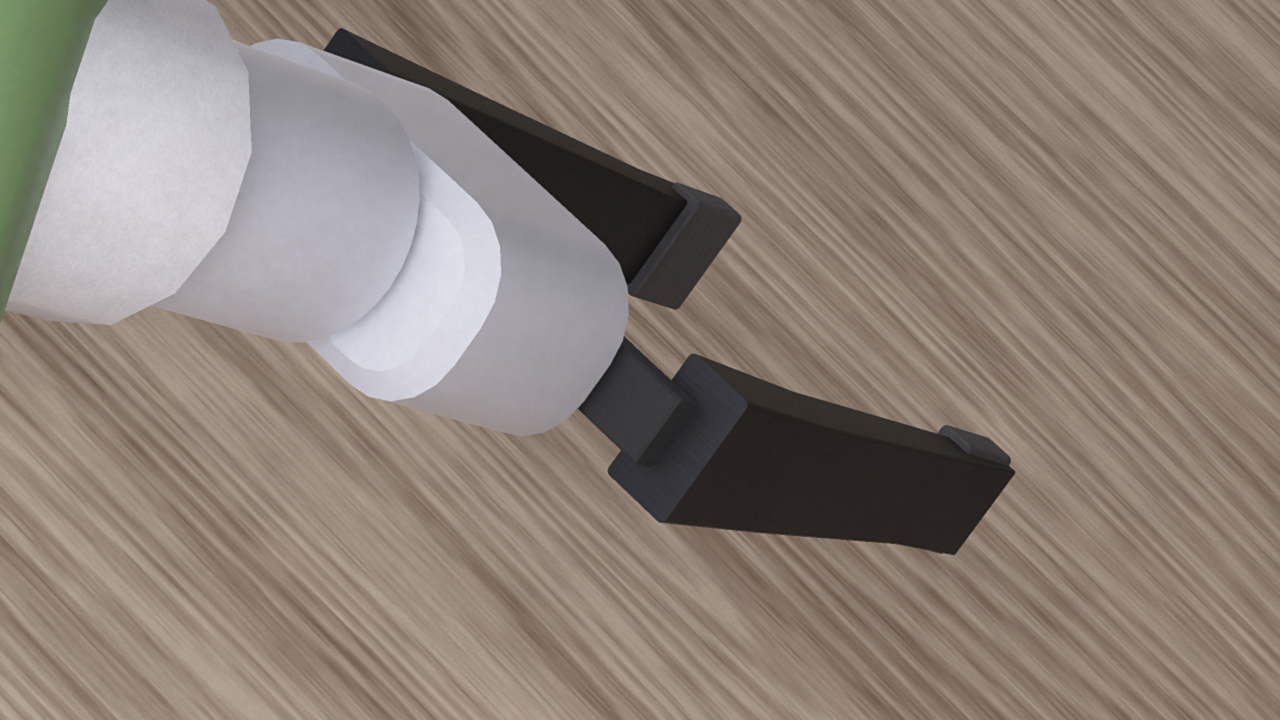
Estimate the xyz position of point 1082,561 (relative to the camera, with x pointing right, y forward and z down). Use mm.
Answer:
(97, 1179, 44)

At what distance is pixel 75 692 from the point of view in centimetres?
109.3

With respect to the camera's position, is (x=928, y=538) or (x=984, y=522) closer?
(x=928, y=538)

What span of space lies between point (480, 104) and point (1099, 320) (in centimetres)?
24.9

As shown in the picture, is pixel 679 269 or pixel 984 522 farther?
pixel 984 522

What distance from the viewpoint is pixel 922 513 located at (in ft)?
3.32

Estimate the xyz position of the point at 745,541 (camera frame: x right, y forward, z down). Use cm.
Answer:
(2.3, 115.8, 3.9)

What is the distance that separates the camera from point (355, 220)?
2.899 ft

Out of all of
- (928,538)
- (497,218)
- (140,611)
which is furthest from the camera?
(140,611)

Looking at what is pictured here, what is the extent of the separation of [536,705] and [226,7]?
18.2cm

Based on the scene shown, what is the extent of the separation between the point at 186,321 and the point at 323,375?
0.03m

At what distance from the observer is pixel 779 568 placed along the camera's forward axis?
115.7 centimetres

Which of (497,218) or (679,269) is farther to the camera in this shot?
(679,269)

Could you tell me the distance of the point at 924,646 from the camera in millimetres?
1156

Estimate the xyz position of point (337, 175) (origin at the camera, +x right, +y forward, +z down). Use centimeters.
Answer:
(-4.9, 87.8, -3.0)

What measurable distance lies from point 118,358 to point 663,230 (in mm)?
142

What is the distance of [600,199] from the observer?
104.1cm

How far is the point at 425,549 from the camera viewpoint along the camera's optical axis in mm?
1135

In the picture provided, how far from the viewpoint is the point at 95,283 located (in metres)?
0.84

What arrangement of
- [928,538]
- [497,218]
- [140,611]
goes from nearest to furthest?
1. [497,218]
2. [928,538]
3. [140,611]

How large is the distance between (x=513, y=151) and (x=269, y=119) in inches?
6.13

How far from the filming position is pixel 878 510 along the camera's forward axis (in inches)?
39.18

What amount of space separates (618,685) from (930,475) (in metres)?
0.15
